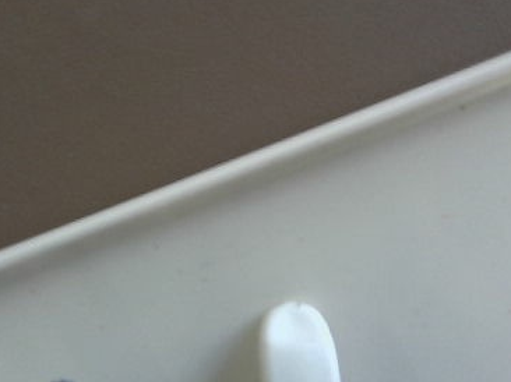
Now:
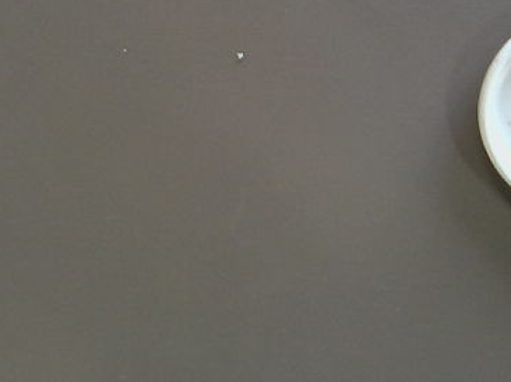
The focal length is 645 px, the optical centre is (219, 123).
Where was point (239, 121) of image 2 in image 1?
out of view
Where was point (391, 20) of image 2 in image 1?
out of view
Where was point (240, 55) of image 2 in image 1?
out of view
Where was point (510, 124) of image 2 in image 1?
out of view
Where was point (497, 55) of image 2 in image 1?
out of view
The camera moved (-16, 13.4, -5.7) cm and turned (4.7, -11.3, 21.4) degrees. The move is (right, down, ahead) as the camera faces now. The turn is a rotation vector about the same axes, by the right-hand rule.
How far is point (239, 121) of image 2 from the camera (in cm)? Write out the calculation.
Same point in image 1: out of view, so can't triangulate
Depth ≈ 23.6 cm
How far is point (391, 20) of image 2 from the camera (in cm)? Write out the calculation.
Same point in image 1: out of view, so can't triangulate
Depth ≈ 22.6 cm
